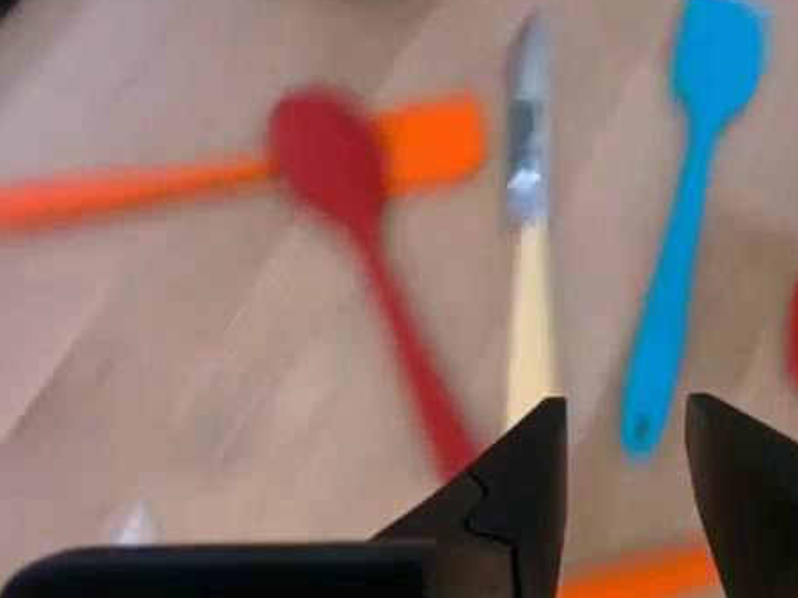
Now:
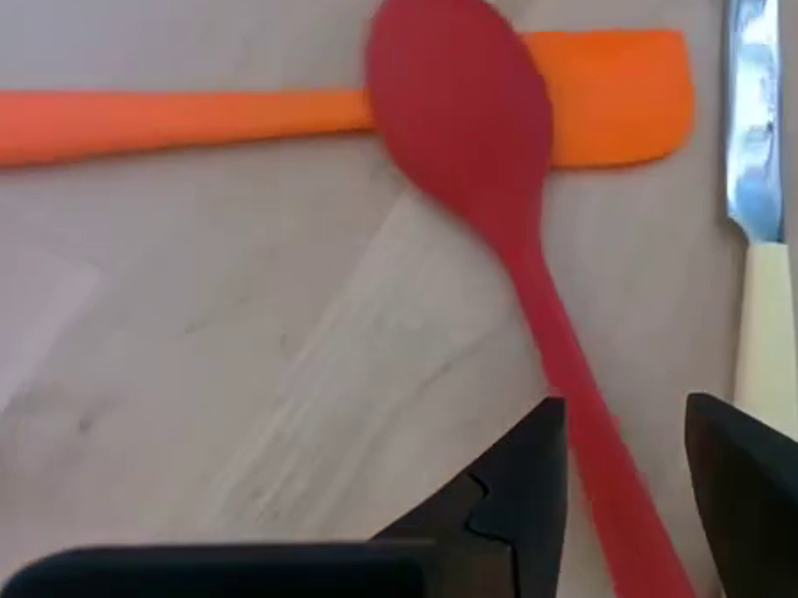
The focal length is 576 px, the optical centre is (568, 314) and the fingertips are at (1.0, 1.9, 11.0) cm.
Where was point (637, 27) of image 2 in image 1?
[447, 100]
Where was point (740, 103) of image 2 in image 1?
[518, 139]
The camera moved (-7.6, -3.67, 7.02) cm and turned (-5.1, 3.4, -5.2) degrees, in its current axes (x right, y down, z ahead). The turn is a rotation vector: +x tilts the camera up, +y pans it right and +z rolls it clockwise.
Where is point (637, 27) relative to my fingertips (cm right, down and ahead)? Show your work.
Same point in image 1: (447, 100)
Lens distortion: small
With the camera's turn undone = (447, 100) rotated by (5.1, -3.4, 5.2) degrees = (429, 24)
Parallax in x = 429 − 637 = -208 px
Pixels from centre = 429 − 568 = -139 px
Depth = (focal length × move right − pixels from centre × move ahead) ÷ parallax = (576 × (-7.6) − (-139) × 7.02) ÷ (-208) = (-4377.6 − (-975.78)) ÷ (-208) = -3401.82 ÷ (-208) = 16.4 cm
Right of the camera = (x − centre x) × depth ÷ focal length = (637 − 568) × 16.4 ÷ 576 = 2.0 cm
Down from the camera = (y − centre y) × depth ÷ focal length = (27 − 314) × 16.4 ÷ 576 = -8.2 cm
From the fingertips = (right, down, depth) − fingertips = (2.0, -8.2, 16.4) − (1.0, 1.9, 11.0) = (1.0, -10.1, 5.4) cm
Between the fingers? no
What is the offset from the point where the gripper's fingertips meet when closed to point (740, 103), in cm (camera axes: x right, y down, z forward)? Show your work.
Same point in image 1: (518, 139)
Lens distortion: small
With the camera's turn undone = (518, 139) rotated by (5.1, -3.4, 5.2) degrees = (500, 74)
Parallax in x = 500 − 740 = -240 px
Pixels from centre = 500 − 568 = -68 px
Depth = (focal length × move right − pixels from centre × move ahead) ÷ parallax = (576 × (-7.6) − (-68) × 7.02) ÷ (-240) = (-4377.6 − (-477.36)) ÷ (-240) = -3900.24 ÷ (-240) = 16.3 cm
Right of the camera = (x − centre x) × depth ÷ focal length = (740 − 568) × 16.3 ÷ 576 = 4.9 cm
Down from the camera = (y − centre y) × depth ÷ focal length = (103 − 314) × 16.3 ÷ 576 = -6.0 cm
From the fingertips = (right, down, depth) − fingertips = (4.9, -6.0, 16.3) − (1.0, 1.9, 11.0) = (3.9, -7.9, 5.3) cm
Between the fingers? no
